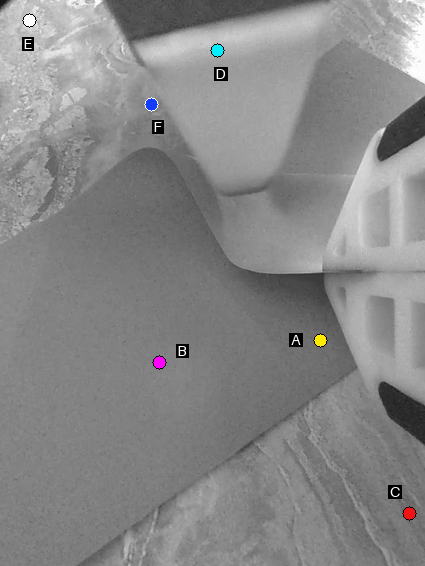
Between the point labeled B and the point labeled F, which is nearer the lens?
point labeled B
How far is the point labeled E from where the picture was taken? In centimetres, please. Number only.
20.7
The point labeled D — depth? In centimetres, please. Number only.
6.1
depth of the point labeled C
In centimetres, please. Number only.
6.9
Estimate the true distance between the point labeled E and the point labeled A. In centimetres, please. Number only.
25.0
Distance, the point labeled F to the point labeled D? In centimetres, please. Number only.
9.7
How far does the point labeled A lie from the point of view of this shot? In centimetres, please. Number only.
8.8
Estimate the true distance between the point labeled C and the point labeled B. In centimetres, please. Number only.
6.3
